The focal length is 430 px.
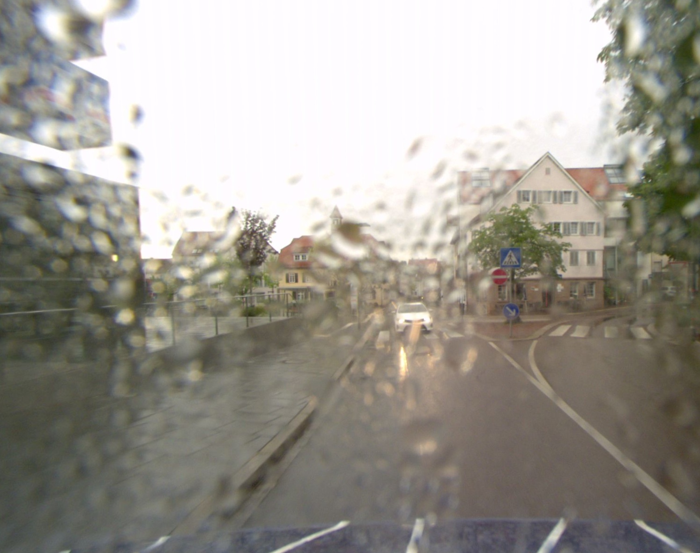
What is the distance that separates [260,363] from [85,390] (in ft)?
15.8

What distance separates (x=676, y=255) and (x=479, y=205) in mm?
26530

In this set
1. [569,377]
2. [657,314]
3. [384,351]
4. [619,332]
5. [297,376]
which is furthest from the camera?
[657,314]

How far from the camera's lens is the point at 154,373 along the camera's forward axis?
27.8 ft

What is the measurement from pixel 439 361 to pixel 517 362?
81.2 inches

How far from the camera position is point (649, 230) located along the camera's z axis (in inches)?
811

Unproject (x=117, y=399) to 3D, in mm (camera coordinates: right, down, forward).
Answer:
(-3579, 1964, 7379)

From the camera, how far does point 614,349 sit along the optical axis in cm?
1143

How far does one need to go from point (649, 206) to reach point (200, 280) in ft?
235

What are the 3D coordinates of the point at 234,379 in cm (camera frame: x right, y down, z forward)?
(-227, 214, 919)

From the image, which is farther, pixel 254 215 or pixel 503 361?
pixel 254 215

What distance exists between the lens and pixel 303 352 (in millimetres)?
13823

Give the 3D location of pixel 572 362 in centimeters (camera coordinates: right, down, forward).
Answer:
(533, 205, 930)

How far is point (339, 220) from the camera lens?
76.1 meters

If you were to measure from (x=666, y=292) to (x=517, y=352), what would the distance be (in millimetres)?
46837

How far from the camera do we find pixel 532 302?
3442 cm

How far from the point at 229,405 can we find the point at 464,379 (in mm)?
4335

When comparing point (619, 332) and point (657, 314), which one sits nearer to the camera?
point (619, 332)

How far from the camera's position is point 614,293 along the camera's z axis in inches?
1422

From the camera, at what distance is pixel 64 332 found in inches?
473

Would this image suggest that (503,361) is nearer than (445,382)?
No

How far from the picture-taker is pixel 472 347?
13.5 metres

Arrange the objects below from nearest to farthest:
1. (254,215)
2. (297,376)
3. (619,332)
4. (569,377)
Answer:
(569,377) < (297,376) < (619,332) < (254,215)
